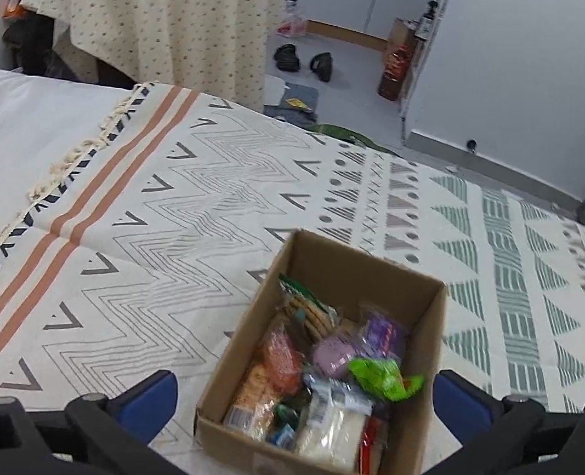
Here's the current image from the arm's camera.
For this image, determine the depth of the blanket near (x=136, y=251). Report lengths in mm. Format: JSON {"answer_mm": 457}
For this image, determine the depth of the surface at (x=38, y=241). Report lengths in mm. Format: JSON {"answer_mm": 433}
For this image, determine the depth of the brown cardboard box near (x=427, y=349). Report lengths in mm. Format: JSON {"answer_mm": 326}
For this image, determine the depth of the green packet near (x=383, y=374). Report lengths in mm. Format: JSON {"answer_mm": 287}
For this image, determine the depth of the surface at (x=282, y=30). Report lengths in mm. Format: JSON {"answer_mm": 2319}
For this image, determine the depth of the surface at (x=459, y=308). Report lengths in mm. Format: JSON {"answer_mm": 472}
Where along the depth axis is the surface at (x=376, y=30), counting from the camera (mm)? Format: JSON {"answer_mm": 2425}
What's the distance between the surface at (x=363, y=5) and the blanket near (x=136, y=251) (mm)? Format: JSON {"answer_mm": 2505}
